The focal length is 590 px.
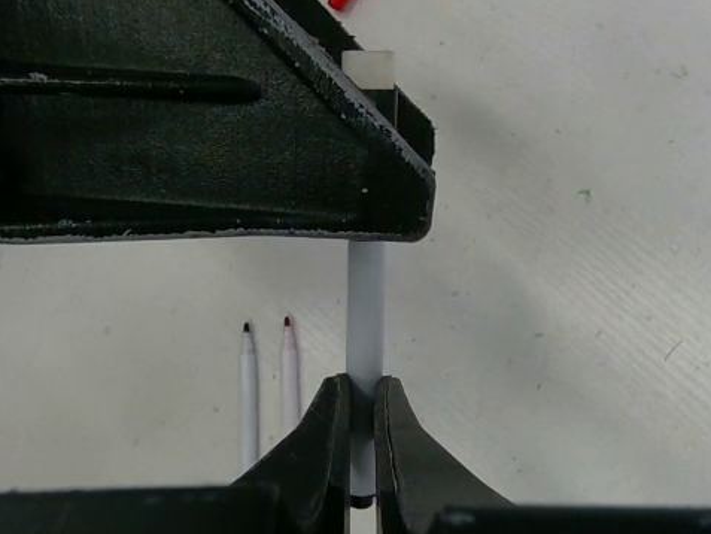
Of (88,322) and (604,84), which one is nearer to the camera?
(604,84)

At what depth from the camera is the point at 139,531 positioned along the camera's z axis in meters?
0.03

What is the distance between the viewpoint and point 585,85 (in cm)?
27.9

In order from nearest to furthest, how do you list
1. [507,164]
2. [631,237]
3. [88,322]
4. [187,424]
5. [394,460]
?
1. [394,460]
2. [631,237]
3. [507,164]
4. [187,424]
5. [88,322]

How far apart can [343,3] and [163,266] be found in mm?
177

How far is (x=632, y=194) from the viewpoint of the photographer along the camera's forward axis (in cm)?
26.8

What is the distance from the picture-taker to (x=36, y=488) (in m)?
0.36

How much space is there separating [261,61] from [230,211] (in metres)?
0.02

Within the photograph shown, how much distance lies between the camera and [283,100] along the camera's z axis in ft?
0.31

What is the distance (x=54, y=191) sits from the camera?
0.327 feet

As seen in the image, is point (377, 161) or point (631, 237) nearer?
point (377, 161)

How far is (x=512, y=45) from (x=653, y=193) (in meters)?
0.10

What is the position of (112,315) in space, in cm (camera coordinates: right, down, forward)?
(-14.5, 2.9, 35.2)

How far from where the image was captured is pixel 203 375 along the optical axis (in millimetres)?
329

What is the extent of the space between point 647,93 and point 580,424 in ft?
0.51

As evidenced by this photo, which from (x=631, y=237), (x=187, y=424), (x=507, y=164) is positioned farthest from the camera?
(x=187, y=424)

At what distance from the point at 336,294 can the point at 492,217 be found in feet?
0.29

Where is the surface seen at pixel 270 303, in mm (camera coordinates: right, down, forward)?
(-46, 20, 320)

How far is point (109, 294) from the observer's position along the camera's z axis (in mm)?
354

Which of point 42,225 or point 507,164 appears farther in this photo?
point 507,164

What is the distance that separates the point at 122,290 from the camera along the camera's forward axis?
351 mm

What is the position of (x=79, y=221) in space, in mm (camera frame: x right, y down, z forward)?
(-44, -7, 94)

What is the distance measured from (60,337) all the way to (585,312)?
30.5cm
